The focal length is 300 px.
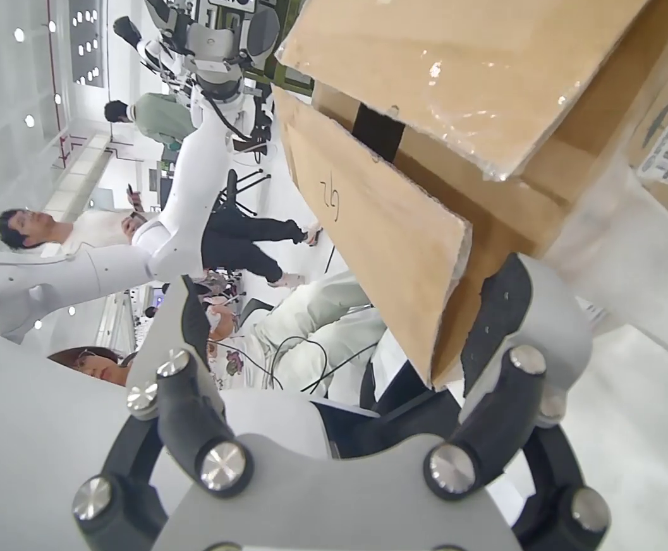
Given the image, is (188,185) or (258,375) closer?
(188,185)

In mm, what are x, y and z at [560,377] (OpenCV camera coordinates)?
(60, 28, 76)

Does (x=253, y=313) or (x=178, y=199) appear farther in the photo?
(x=253, y=313)

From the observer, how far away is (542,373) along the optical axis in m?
0.07

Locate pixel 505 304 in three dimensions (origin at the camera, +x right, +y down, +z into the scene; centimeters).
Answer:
(5.1, 0.9, 8.7)

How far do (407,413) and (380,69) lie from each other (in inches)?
31.35

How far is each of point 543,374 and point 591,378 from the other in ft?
0.76

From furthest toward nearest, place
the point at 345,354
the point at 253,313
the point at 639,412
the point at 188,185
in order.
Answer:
the point at 253,313 > the point at 345,354 > the point at 188,185 > the point at 639,412

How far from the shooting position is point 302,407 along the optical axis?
516 mm

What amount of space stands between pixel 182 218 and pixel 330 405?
490mm

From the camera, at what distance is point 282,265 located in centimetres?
295.4

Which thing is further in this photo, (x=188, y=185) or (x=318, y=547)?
(x=188, y=185)

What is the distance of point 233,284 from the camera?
457.7cm

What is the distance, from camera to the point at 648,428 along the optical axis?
0.19m

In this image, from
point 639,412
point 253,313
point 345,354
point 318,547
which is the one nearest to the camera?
point 318,547

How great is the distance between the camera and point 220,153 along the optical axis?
0.53 metres

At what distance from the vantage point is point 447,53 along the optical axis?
11.3cm

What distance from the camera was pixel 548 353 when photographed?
0.07 metres

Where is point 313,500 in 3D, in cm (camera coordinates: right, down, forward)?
(-0.4, 4.0, 5.4)

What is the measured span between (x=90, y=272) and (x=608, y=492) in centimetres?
76.3

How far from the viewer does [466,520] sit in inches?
2.01

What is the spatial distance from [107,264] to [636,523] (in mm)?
775

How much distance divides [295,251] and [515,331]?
8.574ft
